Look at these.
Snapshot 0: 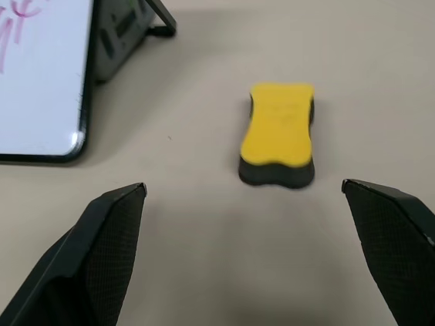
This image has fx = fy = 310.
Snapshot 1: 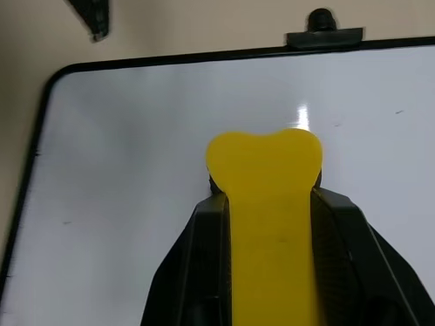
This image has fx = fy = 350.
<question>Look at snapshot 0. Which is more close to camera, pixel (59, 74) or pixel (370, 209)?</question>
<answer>Pixel (370, 209).</answer>
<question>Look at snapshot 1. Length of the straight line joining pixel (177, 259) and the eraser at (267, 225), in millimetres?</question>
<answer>About 33 millimetres.</answer>
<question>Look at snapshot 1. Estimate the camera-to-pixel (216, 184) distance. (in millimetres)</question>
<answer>About 98 millimetres.</answer>
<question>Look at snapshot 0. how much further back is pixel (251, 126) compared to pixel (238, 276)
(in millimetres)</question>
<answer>About 38 millimetres.</answer>
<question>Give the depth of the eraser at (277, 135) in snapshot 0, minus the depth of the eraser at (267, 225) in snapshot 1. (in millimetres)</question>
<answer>52 millimetres.</answer>
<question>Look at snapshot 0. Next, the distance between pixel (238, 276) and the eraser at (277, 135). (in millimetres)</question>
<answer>About 68 millimetres.</answer>
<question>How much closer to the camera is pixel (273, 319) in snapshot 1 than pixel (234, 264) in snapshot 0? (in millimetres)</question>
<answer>34 millimetres.</answer>
